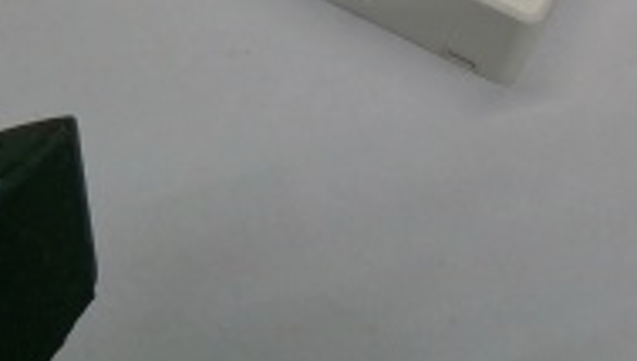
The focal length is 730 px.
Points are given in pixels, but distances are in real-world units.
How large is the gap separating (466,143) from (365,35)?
41 millimetres

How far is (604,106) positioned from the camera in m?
0.189

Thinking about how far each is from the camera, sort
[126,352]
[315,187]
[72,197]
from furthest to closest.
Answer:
[315,187], [126,352], [72,197]

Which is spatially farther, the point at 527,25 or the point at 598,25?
the point at 598,25

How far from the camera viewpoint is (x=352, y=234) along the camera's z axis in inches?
6.49

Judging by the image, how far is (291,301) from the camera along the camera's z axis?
0.156m

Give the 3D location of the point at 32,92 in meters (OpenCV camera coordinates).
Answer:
(-0.066, -0.021, 0.177)

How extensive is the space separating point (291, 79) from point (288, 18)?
0.068ft

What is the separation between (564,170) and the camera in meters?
0.178

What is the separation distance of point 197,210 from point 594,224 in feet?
0.305

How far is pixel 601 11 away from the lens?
20.8 centimetres

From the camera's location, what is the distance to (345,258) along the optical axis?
0.532ft

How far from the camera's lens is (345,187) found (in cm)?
17.1

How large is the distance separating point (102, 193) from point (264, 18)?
0.063m

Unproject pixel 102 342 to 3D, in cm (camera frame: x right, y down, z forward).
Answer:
(-4.1, 3.1, 15.0)

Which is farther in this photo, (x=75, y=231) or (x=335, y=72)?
(x=335, y=72)

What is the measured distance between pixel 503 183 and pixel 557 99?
33 mm

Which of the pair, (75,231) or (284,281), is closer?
(75,231)

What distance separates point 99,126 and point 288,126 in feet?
0.142

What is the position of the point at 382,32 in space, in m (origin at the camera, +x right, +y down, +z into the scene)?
(0.018, -0.040, 0.196)

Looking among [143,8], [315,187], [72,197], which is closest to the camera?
[72,197]

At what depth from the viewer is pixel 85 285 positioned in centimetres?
9.0

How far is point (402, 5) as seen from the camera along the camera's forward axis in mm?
187
